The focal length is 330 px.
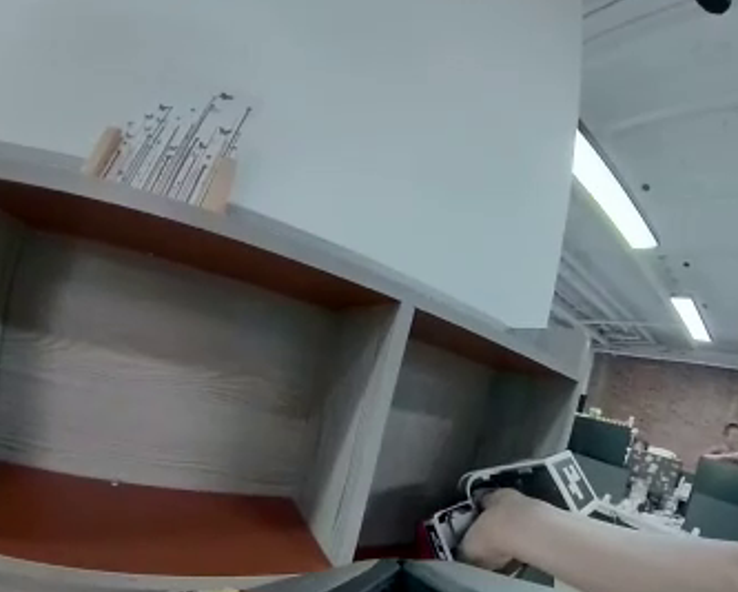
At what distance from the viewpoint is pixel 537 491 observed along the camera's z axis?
253 millimetres

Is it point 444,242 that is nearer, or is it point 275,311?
point 275,311

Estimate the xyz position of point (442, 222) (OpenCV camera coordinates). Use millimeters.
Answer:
(91, -95, 431)

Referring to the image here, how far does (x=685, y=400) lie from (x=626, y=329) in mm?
1327

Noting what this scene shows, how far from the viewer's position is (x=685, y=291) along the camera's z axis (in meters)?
2.789

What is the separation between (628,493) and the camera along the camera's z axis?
1553 millimetres

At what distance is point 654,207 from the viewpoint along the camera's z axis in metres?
2.106

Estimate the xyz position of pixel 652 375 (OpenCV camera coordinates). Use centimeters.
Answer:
(407.5, 90.4, 374.9)

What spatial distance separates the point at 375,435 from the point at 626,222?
2263 millimetres

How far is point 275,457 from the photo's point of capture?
0.309 metres

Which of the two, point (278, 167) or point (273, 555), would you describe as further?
point (278, 167)

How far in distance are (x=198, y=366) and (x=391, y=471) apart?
0.812ft

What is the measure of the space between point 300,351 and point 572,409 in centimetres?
31.8

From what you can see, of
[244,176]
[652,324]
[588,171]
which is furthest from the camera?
[652,324]

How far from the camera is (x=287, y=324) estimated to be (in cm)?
33.3

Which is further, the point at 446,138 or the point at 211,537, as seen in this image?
the point at 446,138

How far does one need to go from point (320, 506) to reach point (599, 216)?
3086mm

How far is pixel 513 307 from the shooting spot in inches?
18.87

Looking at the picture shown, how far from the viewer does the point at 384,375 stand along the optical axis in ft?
0.743

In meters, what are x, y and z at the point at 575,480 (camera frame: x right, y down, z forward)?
(0.193, 0.162, 0.241)

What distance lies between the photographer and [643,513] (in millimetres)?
1340

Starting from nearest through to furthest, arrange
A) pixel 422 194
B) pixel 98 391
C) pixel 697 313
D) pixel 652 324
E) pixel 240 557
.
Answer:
pixel 240 557 → pixel 98 391 → pixel 422 194 → pixel 697 313 → pixel 652 324

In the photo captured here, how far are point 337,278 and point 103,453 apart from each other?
26.4 cm
